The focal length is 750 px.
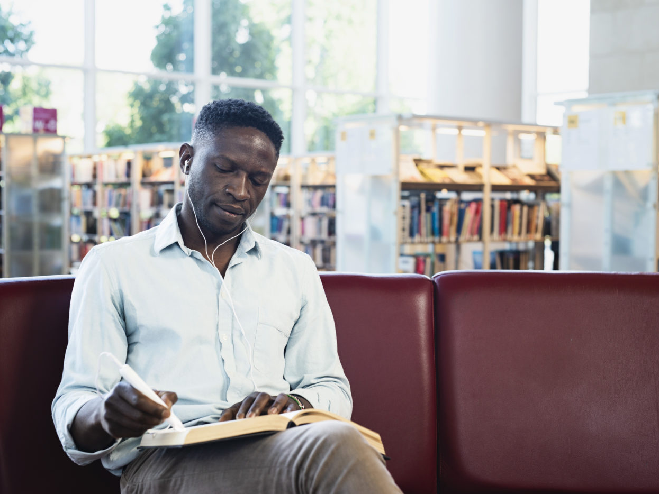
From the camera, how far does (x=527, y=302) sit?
5.76ft

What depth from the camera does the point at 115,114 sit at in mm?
10370

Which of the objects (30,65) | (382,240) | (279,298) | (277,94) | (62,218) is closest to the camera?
(279,298)

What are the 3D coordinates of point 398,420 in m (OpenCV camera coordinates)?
(0.16, 0.39, 1.70)

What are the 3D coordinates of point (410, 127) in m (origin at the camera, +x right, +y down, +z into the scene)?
(0.60, -0.88, 5.56)

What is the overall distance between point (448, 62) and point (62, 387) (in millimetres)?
6985

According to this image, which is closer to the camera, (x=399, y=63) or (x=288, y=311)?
(x=288, y=311)

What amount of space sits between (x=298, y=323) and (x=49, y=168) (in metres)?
6.43

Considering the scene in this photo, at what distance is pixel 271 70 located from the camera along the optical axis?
38.1 feet

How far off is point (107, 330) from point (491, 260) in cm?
555

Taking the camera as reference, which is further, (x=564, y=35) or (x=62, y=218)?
(x=564, y=35)

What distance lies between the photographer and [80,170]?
32.2 feet

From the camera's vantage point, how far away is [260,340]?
4.98 ft

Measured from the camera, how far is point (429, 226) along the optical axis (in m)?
5.73

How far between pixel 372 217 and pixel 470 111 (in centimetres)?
285

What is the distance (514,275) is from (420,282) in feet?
0.74

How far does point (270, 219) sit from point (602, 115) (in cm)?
481

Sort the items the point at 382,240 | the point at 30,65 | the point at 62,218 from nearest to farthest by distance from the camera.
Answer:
1. the point at 382,240
2. the point at 62,218
3. the point at 30,65

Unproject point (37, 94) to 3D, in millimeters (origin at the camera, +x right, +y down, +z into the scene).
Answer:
(-3784, -1978, 9784)

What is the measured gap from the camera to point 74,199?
32.7 feet

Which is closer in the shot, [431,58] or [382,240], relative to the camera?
[382,240]

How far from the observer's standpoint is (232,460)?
1.25 metres

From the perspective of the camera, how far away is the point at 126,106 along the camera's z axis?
10431mm
